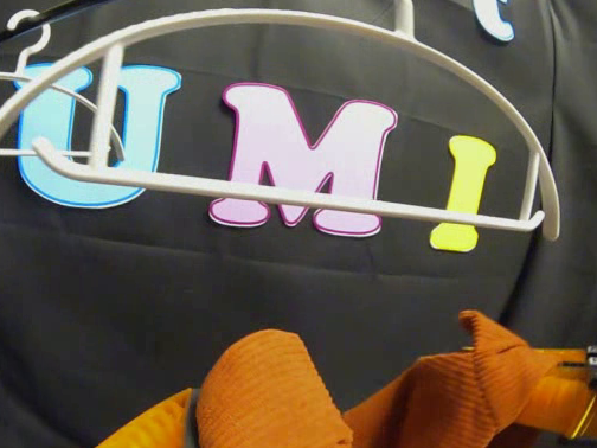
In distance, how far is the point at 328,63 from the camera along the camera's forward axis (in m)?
0.70

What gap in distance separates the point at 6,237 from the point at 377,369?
862mm

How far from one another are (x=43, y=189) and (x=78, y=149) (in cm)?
10.9

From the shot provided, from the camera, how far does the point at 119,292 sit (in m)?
0.65

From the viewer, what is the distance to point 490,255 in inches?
33.64

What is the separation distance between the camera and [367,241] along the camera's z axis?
0.76 meters

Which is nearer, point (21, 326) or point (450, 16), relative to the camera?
point (21, 326)

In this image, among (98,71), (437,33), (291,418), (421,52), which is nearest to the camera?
(291,418)

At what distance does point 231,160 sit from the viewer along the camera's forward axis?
681 mm

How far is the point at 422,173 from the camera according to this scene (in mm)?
783

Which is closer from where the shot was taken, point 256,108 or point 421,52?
point 421,52

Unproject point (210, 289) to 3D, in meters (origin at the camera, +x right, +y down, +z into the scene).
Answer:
(-0.164, 0.143, 0.693)

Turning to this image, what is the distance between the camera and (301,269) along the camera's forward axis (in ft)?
2.42

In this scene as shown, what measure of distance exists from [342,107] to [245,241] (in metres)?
0.35

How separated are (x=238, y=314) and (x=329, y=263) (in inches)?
8.38

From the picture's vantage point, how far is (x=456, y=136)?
2.591ft

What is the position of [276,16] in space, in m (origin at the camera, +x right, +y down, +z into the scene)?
(-0.004, -0.099, 0.137)

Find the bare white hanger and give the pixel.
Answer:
[260, 126]
